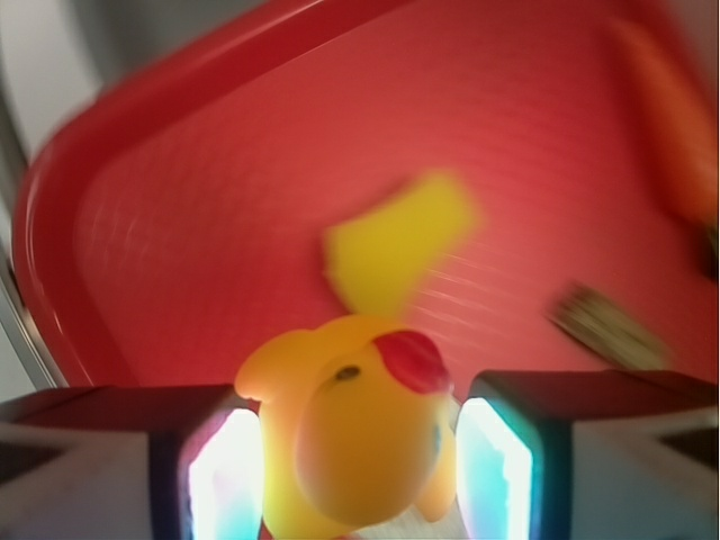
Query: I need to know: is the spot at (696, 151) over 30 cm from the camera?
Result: no
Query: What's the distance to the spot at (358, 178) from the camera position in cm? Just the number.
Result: 15.6
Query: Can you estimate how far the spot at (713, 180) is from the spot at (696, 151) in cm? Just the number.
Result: 1.5
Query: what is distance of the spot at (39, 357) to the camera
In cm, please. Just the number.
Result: 15.6
